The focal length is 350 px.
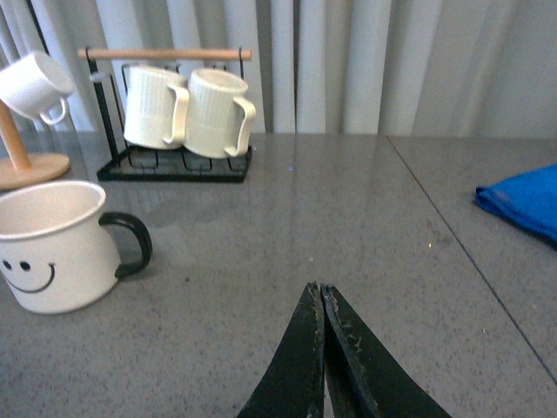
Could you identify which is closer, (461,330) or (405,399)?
(405,399)

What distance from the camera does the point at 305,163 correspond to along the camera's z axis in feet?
1.972

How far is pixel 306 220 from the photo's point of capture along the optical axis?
0.436 metres

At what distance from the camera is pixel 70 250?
27.4cm

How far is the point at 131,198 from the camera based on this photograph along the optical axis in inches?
19.17

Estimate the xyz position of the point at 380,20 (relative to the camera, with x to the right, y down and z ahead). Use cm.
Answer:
(18.6, -35.2, 62.8)

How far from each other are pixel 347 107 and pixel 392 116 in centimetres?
9.6

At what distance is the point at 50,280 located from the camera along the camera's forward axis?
0.276 m

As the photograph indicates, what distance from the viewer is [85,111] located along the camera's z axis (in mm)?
744

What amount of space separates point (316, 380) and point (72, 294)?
293 mm

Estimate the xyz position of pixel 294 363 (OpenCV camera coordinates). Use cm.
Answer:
(0.3, 2.9, 6.7)

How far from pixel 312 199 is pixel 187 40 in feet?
1.396

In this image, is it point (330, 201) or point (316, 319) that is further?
point (330, 201)

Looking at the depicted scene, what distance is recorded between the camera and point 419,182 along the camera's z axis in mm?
535

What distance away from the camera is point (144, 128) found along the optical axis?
0.472 m

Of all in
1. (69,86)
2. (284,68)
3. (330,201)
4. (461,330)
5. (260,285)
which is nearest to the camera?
(461,330)

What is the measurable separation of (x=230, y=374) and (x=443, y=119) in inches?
28.04

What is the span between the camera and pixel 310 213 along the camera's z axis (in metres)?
0.451

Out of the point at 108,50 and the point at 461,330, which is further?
the point at 108,50

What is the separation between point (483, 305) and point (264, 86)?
0.588m

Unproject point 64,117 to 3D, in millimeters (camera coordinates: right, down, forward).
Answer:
(-322, -144, 516)

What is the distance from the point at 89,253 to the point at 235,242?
152 mm

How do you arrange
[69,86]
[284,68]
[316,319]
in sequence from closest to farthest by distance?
[316,319], [69,86], [284,68]
